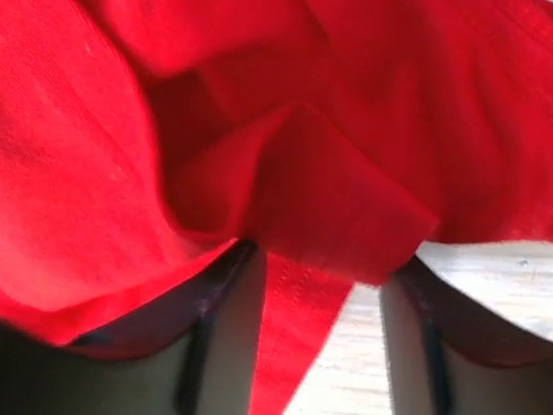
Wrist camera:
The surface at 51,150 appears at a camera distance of 12.8 cm.
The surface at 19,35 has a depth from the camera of 11.4 cm.
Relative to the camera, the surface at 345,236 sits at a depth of 12.1 cm.
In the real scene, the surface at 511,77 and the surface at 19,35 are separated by 10.2 cm, point to point.
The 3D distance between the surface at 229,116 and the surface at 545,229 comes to 7.6 cm.
